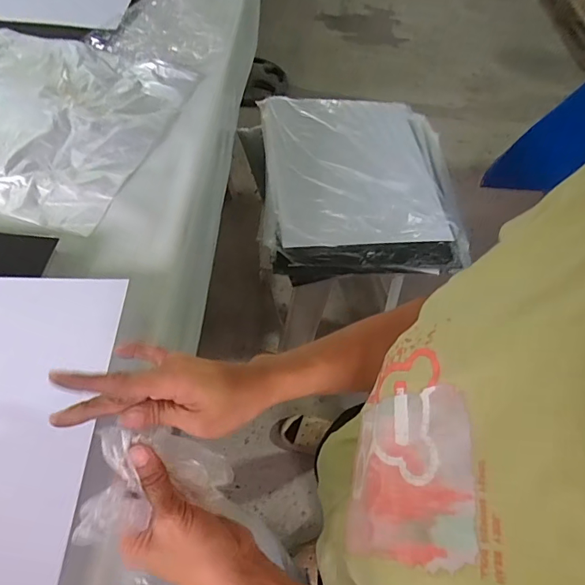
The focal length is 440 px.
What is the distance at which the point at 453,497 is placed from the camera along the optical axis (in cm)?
24.0

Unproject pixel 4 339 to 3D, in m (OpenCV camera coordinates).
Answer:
(-0.325, 0.053, 0.502)

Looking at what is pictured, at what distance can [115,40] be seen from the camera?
33.92 inches

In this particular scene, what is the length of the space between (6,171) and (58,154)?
7.9 cm

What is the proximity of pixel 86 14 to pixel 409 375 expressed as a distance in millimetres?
1286

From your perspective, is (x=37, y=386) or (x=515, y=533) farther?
(x=37, y=386)

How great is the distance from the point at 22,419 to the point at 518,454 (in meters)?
0.464

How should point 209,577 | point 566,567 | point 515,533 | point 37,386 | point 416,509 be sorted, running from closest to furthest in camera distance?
point 566,567, point 515,533, point 416,509, point 209,577, point 37,386

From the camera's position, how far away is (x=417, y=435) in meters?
0.275

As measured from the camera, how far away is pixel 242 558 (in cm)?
30.2

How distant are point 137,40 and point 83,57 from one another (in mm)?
106

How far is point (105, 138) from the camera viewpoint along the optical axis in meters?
0.726

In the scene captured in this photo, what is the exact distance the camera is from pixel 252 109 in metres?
1.113

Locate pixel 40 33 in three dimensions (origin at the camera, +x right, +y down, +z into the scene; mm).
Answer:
(-500, -515, 883)

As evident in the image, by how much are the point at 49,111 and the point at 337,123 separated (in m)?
0.658

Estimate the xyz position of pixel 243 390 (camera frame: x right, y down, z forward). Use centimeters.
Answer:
(-3.7, 7.3, 33.0)

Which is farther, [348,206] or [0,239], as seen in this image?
[348,206]

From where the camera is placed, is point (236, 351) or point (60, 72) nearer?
point (60, 72)

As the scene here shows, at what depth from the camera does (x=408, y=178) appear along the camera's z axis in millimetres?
1046

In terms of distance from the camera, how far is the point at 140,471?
0.304 meters

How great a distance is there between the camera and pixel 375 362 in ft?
1.214

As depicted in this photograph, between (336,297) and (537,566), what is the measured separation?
129.9cm

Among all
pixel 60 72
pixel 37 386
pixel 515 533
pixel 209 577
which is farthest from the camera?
pixel 60 72
